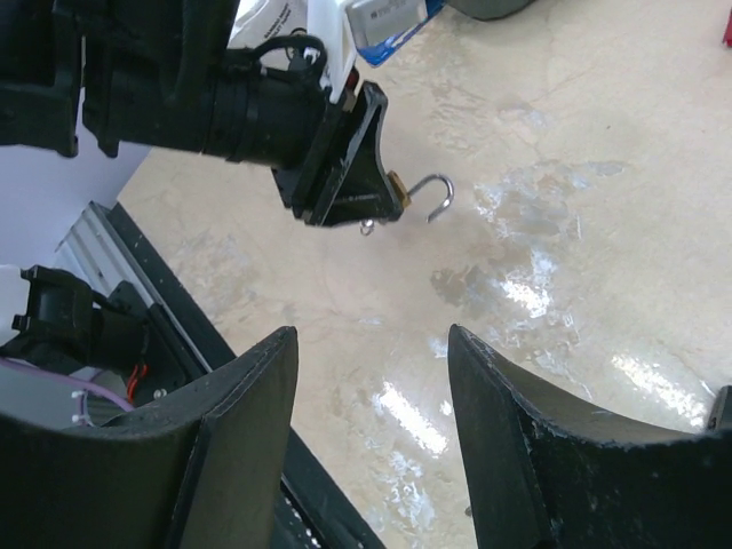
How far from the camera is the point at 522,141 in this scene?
38.5cm

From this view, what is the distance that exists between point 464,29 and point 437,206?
0.200 m

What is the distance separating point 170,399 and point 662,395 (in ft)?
0.988

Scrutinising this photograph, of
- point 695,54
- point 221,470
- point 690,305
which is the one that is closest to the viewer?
point 221,470

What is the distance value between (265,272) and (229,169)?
16.9 cm

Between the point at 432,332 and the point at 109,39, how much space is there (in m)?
0.281

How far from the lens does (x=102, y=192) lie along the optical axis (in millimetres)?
686

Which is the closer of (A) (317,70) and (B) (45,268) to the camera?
(A) (317,70)

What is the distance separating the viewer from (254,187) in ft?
1.738

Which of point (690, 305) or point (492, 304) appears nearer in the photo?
point (690, 305)

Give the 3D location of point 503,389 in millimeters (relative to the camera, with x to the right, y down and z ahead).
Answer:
(26, 22, 91)

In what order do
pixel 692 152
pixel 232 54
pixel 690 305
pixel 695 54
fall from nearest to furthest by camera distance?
pixel 232 54 < pixel 690 305 < pixel 692 152 < pixel 695 54

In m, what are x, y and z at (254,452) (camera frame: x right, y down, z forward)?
(-0.026, 0.037, 0.096)

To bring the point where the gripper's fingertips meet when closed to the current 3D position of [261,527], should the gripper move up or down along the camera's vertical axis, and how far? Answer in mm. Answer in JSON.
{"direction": "down", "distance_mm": 39}

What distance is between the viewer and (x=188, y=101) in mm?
227

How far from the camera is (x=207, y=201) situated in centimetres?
56.2

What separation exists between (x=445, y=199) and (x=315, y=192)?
149 millimetres

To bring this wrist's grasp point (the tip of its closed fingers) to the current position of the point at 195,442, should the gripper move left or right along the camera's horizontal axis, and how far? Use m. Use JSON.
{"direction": "left", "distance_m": 0.025}

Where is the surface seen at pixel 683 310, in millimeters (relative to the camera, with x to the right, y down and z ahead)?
(202, 19, 292)

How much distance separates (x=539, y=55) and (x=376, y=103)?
0.749 feet

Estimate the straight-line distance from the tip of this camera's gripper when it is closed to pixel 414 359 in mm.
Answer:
227

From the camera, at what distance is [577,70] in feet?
1.254

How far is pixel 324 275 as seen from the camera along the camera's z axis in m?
0.440

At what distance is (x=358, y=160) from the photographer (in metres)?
0.303

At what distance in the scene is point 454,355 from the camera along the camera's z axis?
0.458ft

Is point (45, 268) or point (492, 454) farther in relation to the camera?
point (45, 268)

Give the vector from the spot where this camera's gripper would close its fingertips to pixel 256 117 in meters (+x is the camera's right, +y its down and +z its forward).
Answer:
(-0.065, -0.111, 0.104)
